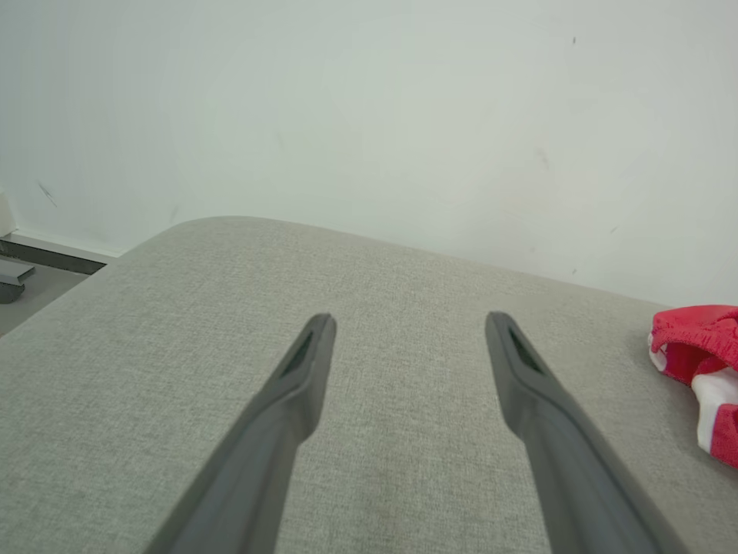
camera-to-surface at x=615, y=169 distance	55 centimetres
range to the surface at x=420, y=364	24 centimetres
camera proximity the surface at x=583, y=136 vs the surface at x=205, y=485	The surface at x=205, y=485
